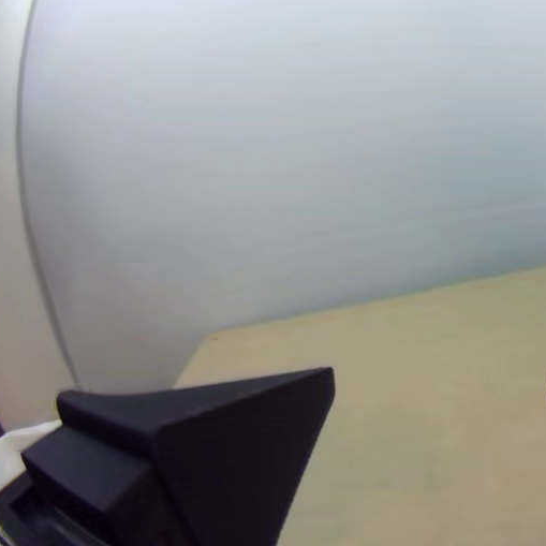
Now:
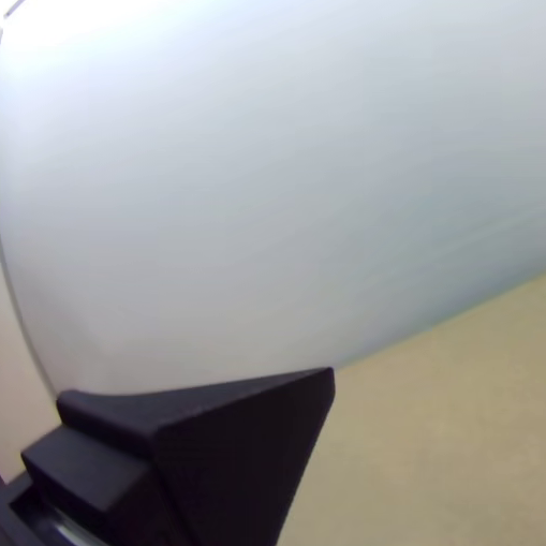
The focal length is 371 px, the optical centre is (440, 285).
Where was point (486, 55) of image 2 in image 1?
out of view
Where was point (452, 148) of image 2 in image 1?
[497, 122]
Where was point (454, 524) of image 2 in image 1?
[439, 490]
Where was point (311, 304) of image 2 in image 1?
[322, 240]
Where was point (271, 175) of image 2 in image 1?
[313, 104]
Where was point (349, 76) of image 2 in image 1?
[414, 27]
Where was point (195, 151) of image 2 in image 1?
[241, 63]
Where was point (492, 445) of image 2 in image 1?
[487, 420]
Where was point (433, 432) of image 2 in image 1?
[428, 394]
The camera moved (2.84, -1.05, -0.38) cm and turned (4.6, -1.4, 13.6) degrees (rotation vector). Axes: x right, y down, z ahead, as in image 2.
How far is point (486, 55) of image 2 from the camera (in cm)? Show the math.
Same point in image 1: out of view, so can't triangulate
Estimated depth ≈ 59.0 cm
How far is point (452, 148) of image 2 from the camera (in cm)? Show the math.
Same point in image 1: (497, 122)
Lens distortion: too large to triangulate
Estimated depth ≈ 59.9 cm
